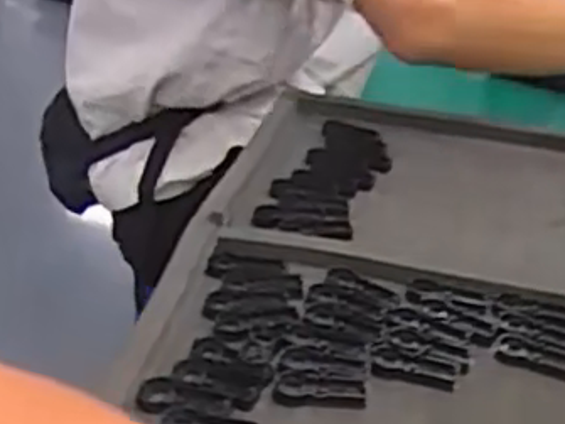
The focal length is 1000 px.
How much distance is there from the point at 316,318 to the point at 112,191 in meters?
0.580

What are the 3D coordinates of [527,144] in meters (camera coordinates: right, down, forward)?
(0.227, -0.062, 0.914)

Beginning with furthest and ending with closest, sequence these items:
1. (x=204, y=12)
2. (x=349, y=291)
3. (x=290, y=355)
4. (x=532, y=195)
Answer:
(x=204, y=12), (x=532, y=195), (x=349, y=291), (x=290, y=355)

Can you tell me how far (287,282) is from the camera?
682 mm

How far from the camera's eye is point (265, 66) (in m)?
1.039

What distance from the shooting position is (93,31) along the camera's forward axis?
43.05 inches

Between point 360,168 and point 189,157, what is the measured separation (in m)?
0.344

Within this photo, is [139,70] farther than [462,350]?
Yes

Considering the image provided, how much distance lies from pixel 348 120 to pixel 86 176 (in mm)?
402

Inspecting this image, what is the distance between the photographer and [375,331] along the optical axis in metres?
0.636

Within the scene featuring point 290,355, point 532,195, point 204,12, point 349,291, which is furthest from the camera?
point 204,12

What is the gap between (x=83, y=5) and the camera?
1.100m

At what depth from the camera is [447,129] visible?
0.918 meters

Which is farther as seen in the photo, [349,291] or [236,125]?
[236,125]

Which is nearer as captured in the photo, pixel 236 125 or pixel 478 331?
pixel 478 331

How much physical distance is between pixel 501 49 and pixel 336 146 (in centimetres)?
17.4

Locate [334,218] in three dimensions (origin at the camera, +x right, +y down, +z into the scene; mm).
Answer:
(41, 5, 770)

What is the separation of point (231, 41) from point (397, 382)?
0.535m

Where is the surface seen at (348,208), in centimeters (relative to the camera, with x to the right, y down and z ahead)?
(5.3, -0.2, 79.1)

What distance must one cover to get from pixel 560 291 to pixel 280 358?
20.9cm

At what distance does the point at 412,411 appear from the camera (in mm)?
572

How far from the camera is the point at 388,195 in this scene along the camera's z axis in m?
0.807

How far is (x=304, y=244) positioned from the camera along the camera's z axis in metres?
0.725
